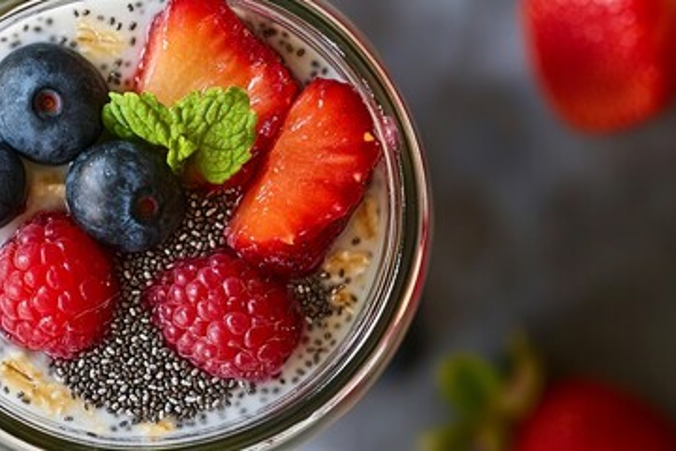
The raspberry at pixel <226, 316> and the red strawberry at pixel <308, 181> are 22 mm apart.
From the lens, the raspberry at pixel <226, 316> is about 339 mm away.
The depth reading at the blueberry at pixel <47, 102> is 341 mm.
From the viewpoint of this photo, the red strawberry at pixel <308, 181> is 340 mm away.
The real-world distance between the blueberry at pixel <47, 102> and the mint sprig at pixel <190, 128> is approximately 20 mm.
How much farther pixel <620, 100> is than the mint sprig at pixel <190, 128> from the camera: 87 mm.
